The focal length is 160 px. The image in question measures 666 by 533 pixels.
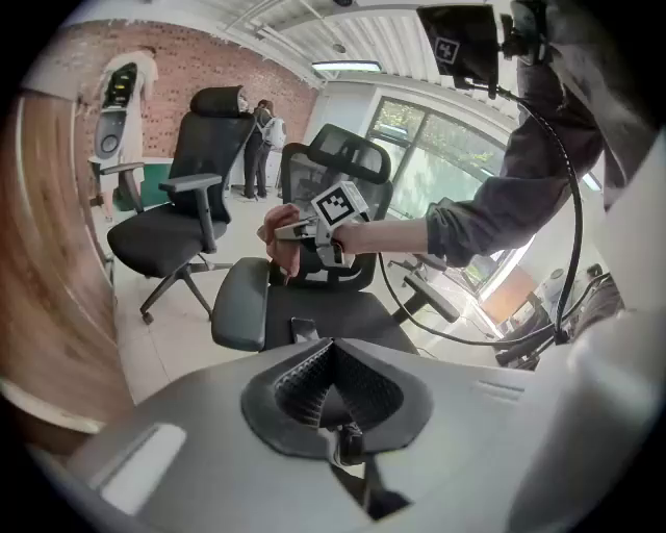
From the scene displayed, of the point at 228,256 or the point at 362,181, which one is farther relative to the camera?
the point at 228,256

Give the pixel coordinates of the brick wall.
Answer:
[293, 101]

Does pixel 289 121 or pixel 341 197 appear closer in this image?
pixel 341 197

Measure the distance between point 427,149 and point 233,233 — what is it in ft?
10.834

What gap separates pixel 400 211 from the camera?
9.213ft

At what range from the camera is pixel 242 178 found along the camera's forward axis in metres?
2.247

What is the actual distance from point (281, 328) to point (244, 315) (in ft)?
0.749

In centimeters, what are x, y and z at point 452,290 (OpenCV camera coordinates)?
(197.9, 44.6, 219.7)

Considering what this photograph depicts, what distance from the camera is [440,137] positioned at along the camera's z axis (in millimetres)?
1992

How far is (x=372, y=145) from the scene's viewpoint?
0.570 metres

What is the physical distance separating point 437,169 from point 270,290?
321.5cm

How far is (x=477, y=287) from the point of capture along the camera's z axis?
250.4 cm

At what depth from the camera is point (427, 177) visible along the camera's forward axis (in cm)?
235.9

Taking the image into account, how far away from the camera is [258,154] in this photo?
2012 millimetres

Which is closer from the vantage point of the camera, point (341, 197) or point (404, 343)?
point (341, 197)

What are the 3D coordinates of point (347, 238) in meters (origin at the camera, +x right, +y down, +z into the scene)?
(0.030, -0.049, 0.305)

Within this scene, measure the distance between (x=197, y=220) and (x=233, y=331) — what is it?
0.799 m

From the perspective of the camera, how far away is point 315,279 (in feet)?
2.232
